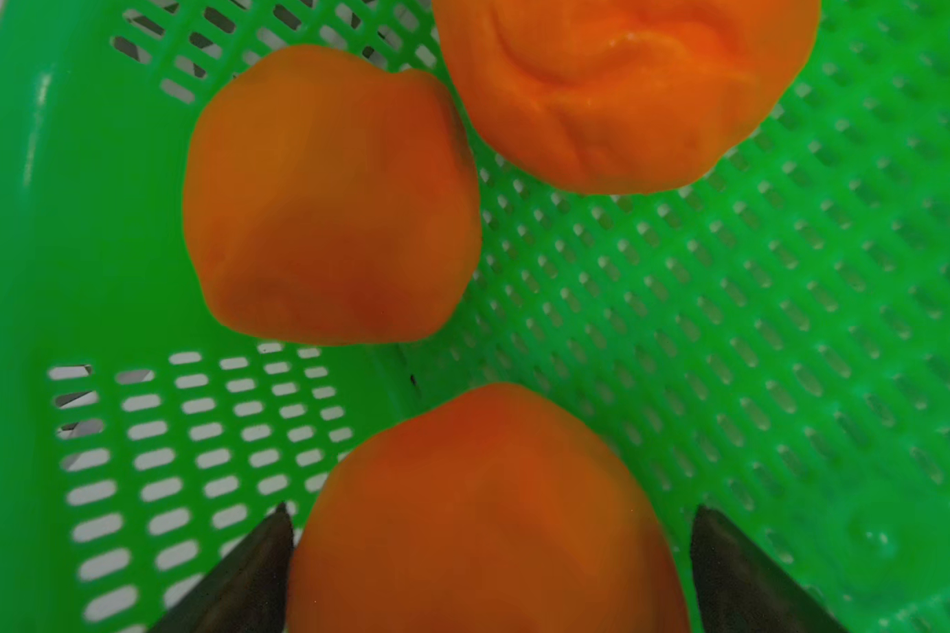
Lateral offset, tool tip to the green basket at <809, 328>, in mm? I'd say 77 mm right.
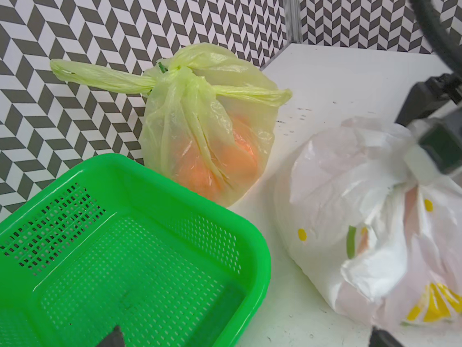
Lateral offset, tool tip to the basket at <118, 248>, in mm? I'd say 178 mm left.
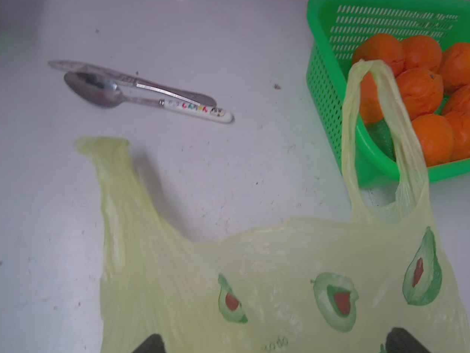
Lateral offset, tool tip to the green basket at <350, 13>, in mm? I'd say 124 mm right.
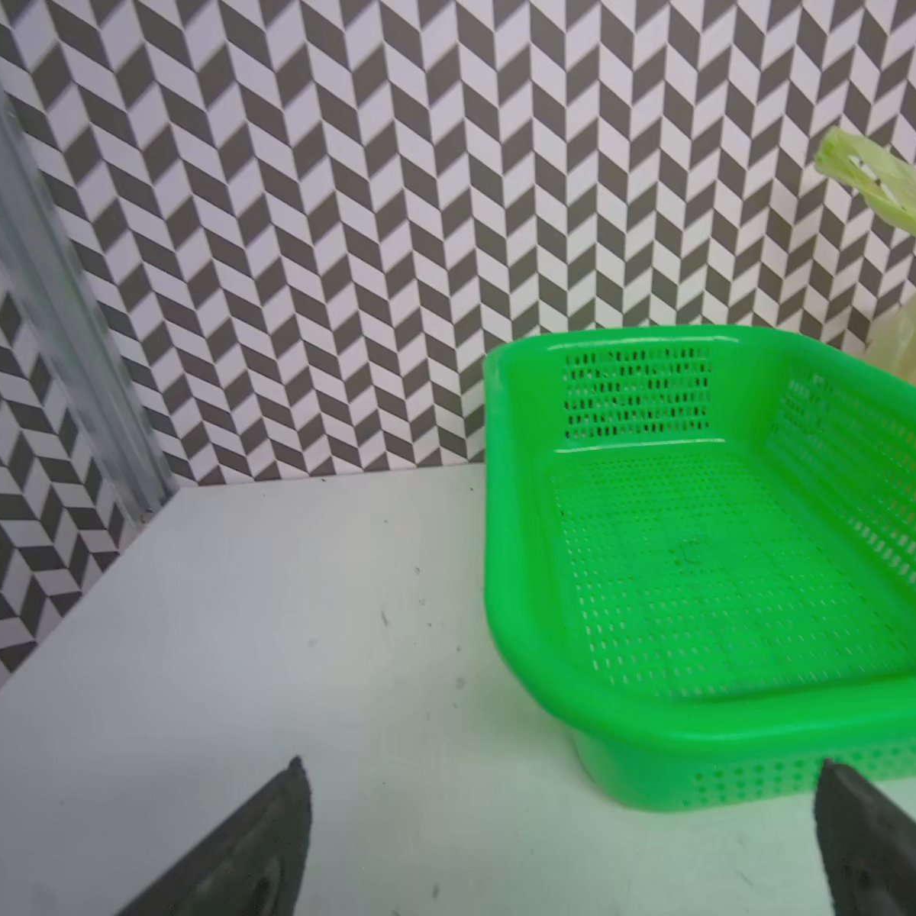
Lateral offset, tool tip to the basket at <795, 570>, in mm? I'd say 166 mm right.
